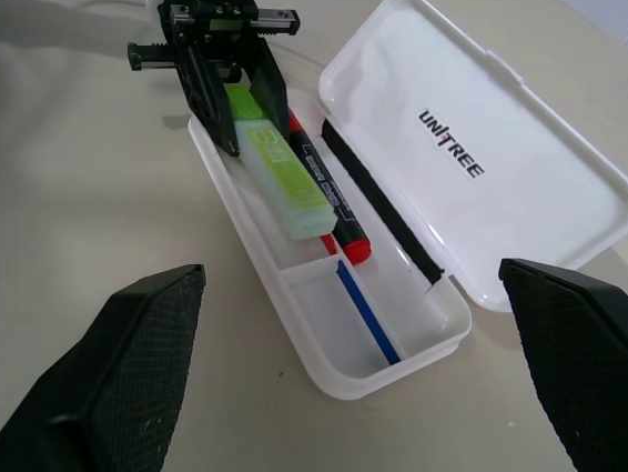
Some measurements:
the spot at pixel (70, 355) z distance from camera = 62 millimeters
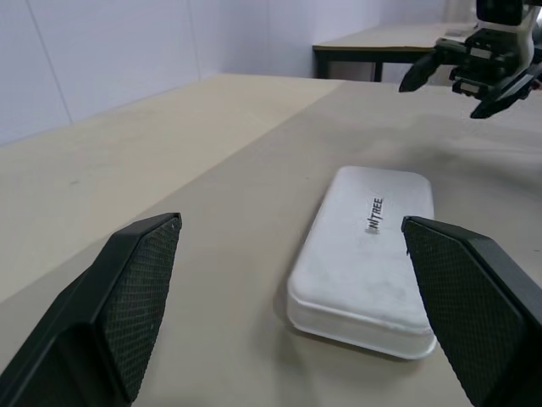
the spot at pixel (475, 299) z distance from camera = 68 millimeters
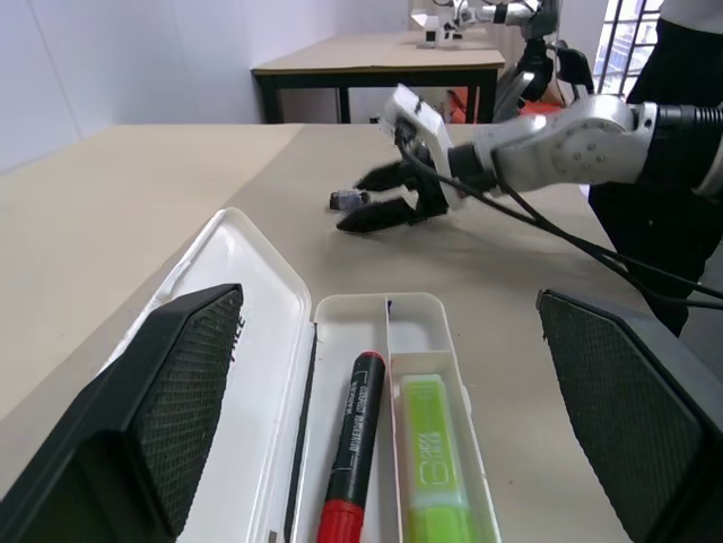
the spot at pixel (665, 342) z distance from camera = 69 millimeters
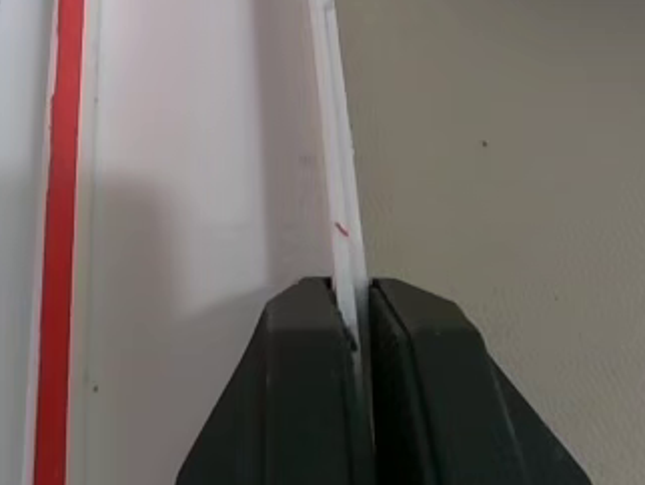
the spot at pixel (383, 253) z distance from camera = 103 millimeters
